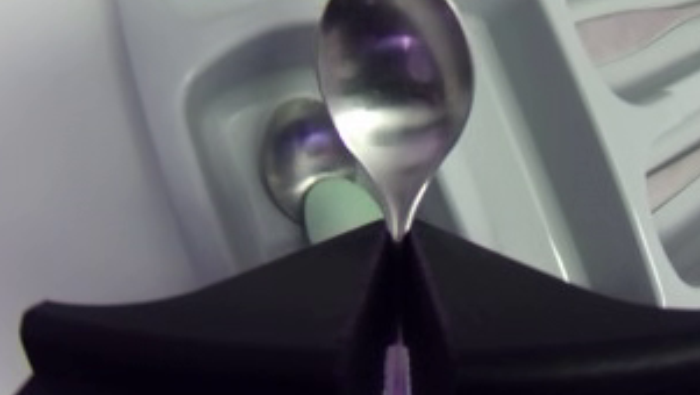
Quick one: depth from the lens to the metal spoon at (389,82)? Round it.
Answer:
9 centimeters
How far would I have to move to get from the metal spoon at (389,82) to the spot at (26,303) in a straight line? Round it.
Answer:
14 centimeters
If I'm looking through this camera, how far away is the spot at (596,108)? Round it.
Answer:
14 centimeters
